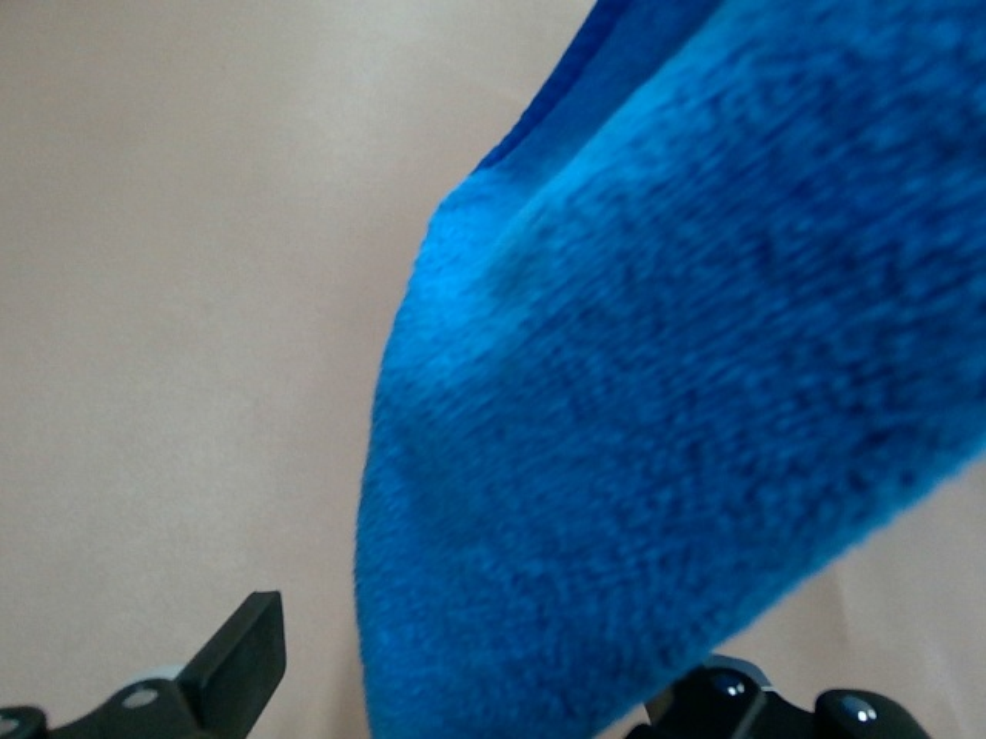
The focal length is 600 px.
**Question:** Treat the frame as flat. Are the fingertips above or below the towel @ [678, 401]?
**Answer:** below

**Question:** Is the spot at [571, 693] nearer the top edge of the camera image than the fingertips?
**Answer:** no

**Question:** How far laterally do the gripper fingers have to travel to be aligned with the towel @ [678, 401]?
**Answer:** 4.7 cm right

